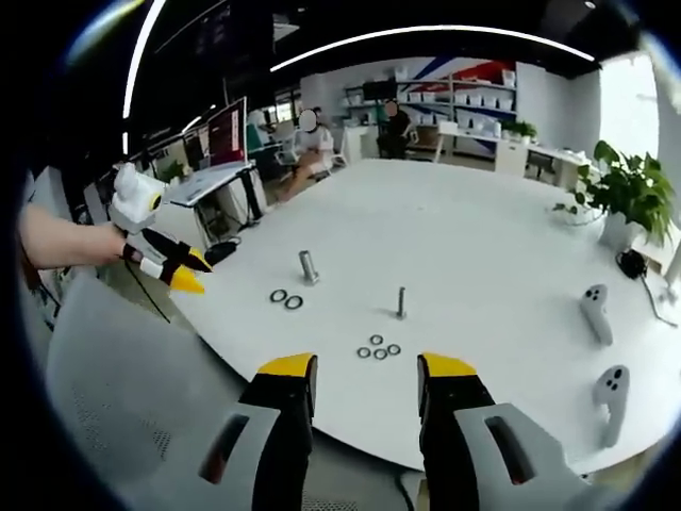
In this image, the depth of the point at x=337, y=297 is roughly 385 millimeters.
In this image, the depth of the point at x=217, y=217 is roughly 2251 millimeters.
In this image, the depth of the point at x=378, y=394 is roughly 240 millimeters.
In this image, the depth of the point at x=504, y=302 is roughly 323 millimeters.
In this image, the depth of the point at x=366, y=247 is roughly 499 millimeters.
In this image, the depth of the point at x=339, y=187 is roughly 858 millimeters.
